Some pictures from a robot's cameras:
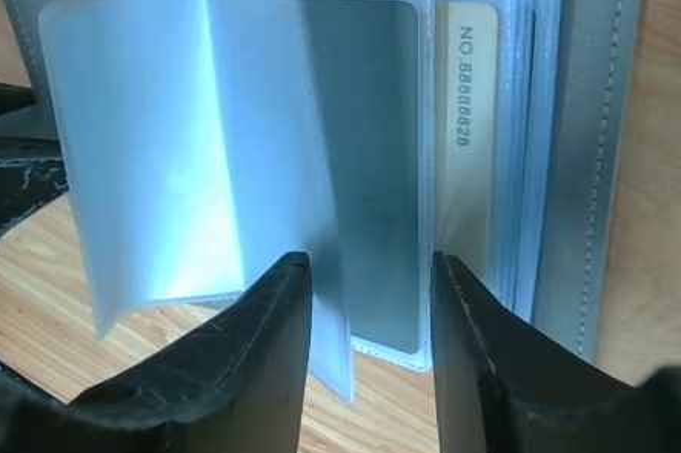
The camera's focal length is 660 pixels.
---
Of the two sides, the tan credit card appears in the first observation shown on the right.
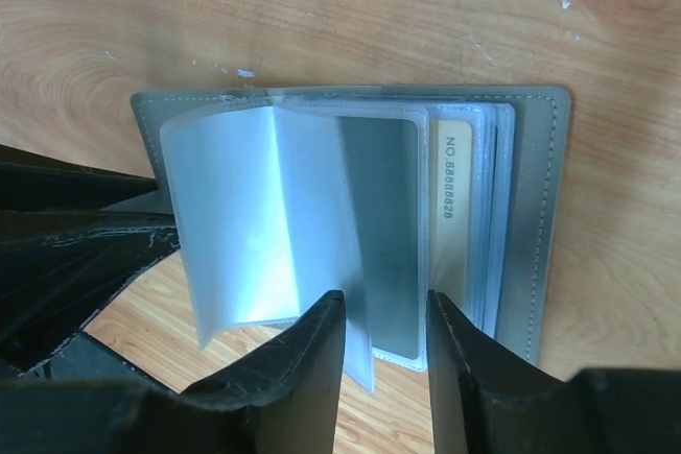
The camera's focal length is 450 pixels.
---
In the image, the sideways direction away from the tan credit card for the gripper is left.
